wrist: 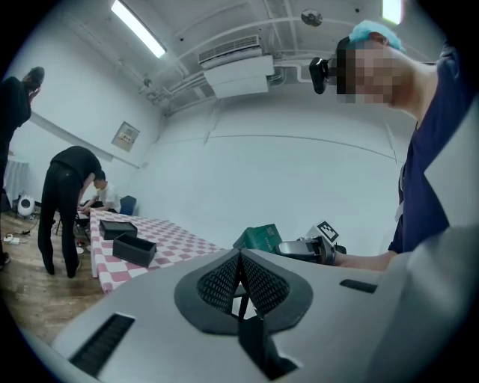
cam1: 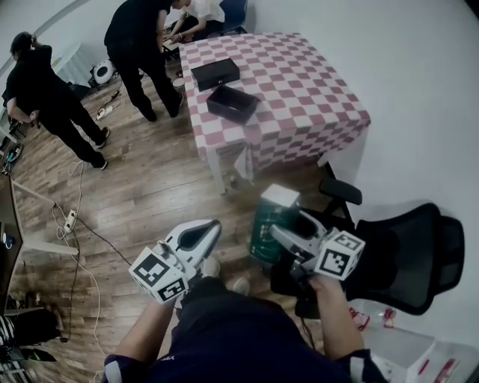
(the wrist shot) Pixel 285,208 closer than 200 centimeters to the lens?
Yes
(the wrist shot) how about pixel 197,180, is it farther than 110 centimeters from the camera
Yes
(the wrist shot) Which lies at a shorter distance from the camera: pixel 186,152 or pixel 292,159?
Pixel 292,159
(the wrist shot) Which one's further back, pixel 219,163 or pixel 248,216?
Pixel 219,163
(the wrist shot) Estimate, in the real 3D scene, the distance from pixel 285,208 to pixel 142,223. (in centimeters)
Approximately 144.9 centimeters
